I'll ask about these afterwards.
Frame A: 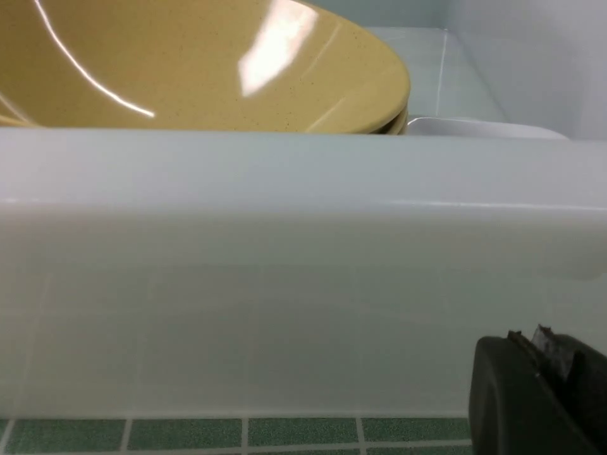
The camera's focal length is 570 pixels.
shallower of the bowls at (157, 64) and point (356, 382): point (356, 382)
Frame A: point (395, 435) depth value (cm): 23
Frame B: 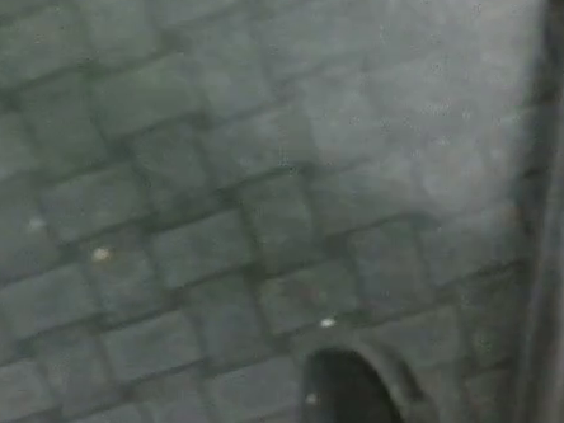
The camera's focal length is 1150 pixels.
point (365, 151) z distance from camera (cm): 14
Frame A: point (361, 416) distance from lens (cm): 24
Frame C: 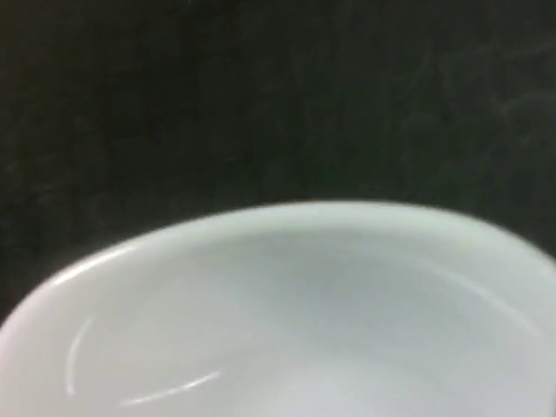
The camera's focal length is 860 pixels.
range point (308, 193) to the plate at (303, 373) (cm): 4
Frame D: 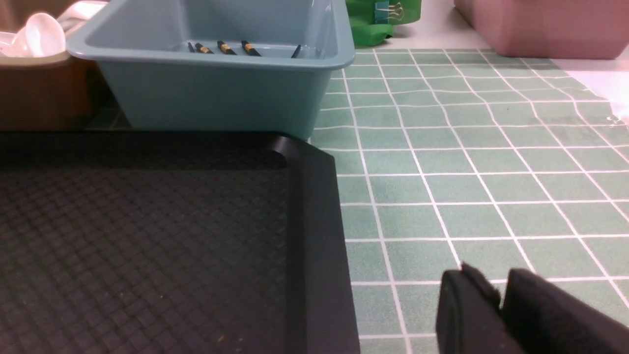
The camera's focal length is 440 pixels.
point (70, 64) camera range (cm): 37
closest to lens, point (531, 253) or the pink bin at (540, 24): point (531, 253)
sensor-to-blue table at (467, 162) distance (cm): 40
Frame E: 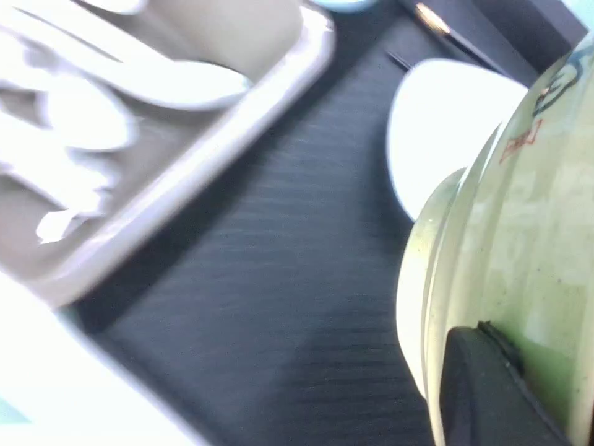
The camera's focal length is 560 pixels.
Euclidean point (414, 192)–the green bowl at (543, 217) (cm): 29
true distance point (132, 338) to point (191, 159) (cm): 11
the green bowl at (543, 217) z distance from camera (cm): 10
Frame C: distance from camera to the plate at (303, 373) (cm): 16
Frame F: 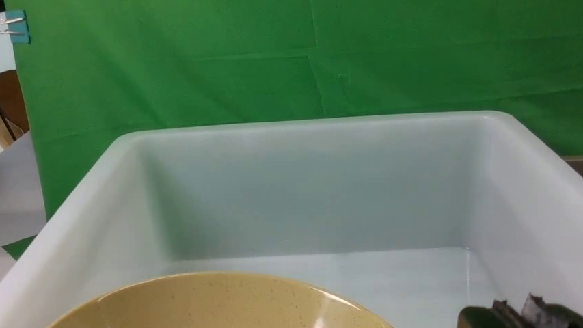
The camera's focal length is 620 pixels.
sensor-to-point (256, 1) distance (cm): 63
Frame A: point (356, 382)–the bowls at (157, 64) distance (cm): 23
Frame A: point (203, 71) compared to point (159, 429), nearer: point (159, 429)
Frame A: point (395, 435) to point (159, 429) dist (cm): 10
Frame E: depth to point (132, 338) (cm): 32
